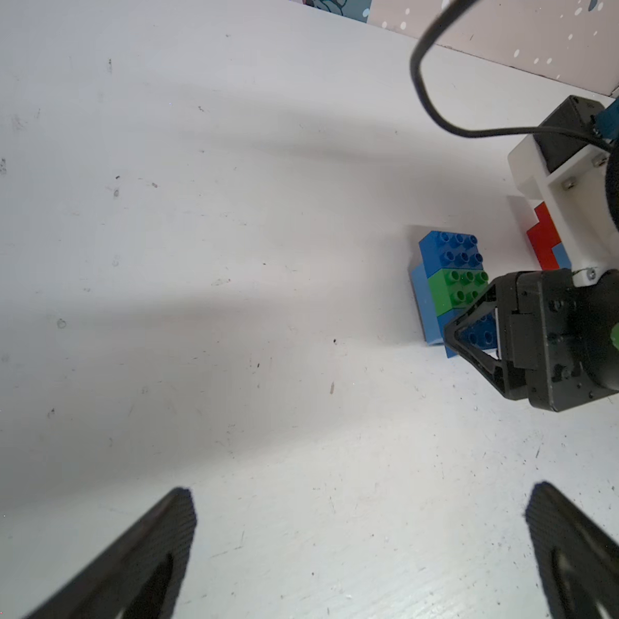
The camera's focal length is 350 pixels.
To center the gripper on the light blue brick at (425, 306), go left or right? Right
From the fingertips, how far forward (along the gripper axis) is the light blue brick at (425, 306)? 0.20 m
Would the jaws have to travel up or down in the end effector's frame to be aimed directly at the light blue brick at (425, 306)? Down
